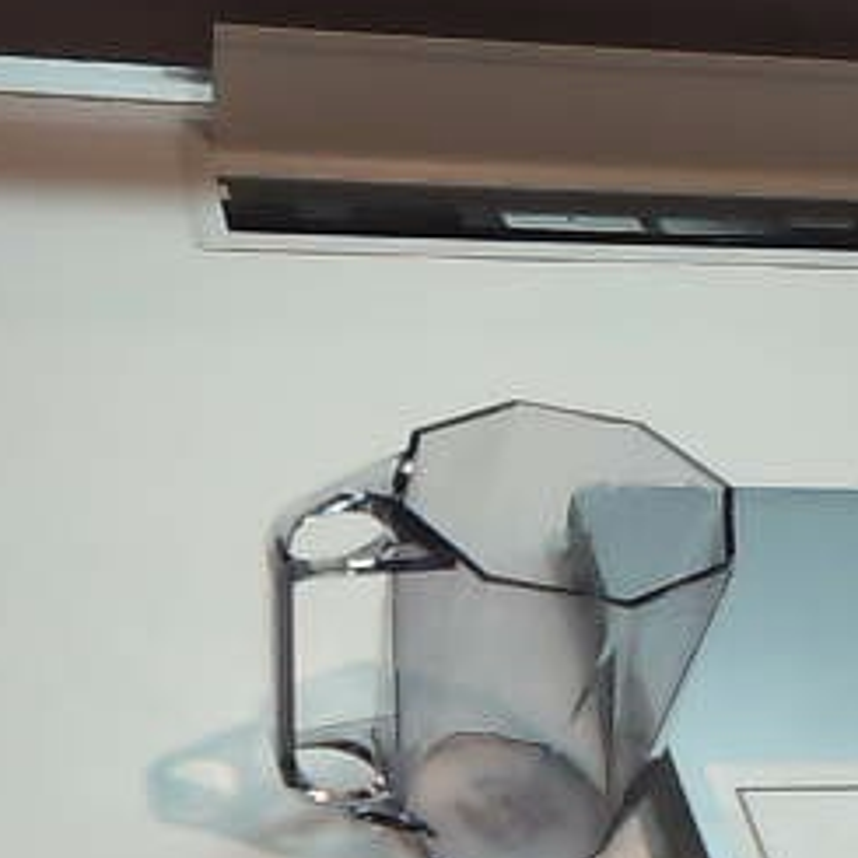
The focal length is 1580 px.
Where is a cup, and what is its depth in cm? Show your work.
Pixel: (548, 544)
Endpoints: (385, 824), (563, 409)
Apparent size = sqrt((563 - 385)^2 + (824 - 409)^2) = 452 px
Actual size: about 11.1 cm
Depth = focal length * actual size / apparent size = 1580 * 11.1 / 452 = 38.8 cm
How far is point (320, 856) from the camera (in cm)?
40.2
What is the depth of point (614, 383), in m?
0.608
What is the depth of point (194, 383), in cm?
57.2
